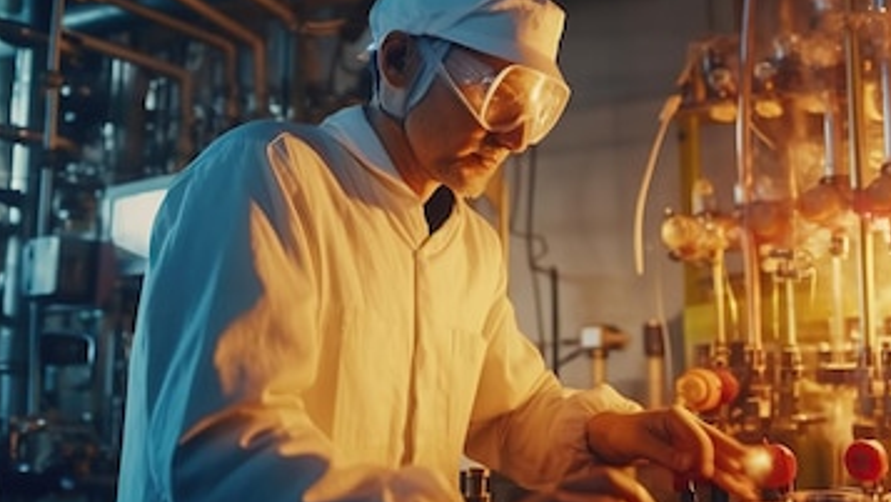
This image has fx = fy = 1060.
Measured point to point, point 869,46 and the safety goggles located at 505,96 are 0.7m apart.
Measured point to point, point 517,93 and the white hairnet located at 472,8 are 0.1m apart.
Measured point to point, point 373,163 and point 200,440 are 0.4m apart.
